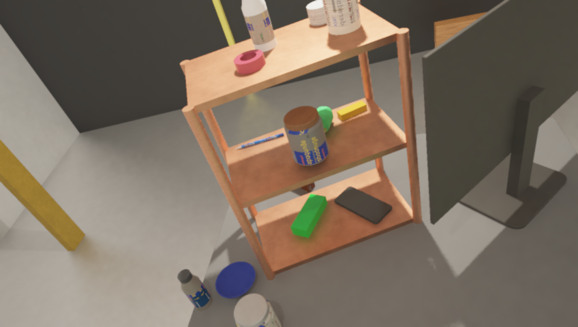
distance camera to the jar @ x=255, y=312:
76.7 cm
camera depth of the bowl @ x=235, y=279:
96.2 cm
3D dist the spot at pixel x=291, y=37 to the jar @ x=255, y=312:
54.7 cm
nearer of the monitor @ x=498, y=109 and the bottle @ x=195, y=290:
the monitor
